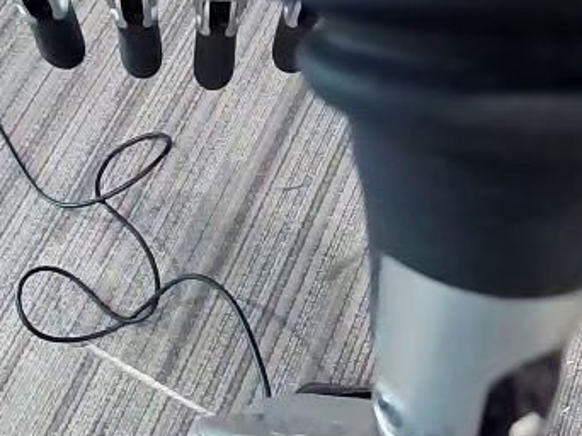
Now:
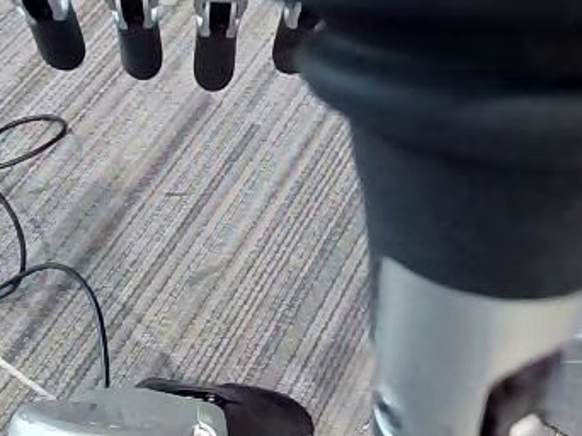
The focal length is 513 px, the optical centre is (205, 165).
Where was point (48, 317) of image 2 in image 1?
[191, 333]
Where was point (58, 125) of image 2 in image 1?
[162, 140]
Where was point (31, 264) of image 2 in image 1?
[165, 282]
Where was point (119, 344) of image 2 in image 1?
[268, 352]
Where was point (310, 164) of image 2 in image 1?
hidden
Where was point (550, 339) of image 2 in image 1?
on the gripper
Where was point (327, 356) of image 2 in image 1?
hidden
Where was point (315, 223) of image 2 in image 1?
hidden
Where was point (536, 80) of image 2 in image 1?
on the gripper
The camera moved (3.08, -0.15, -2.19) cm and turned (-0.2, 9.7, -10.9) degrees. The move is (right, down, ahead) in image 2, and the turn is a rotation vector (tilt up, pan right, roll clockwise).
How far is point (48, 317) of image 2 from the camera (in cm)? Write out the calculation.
Match in image 1: (191, 333)
Lens distortion: small
With the camera's turn undone = (191, 333) rotated by (0.2, -9.7, 10.9) degrees = (71, 321)
Parallax in x = 71 - 48 = 23 px
Pixels from centre = 71 - 205 = -134 px
Depth = (focal length * move right - pixels from centre * move ahead) / parallax = (513 * 3.08 - (-134) * (-2.19)) / 23 = (1580.04 - 293.46) / 23 = 1286.58 / 23 = 55.9 cm
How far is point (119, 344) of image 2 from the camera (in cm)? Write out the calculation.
Match in image 1: (268, 352)
Lens distortion: small
With the camera's turn undone = (268, 352) rotated by (0.2, -9.7, 10.9) degrees = (145, 350)
Parallax in x = 145 - 119 = 26 px
Pixels from centre = 145 - 205 = -60 px
Depth = (focal length * move right - pixels from centre * move ahead) / parallax = (513 * 3.08 - (-60) * (-2.19)) / 26 = (1580.04 - 131.4) / 26 = 1448.64 / 26 = 55.7 cm
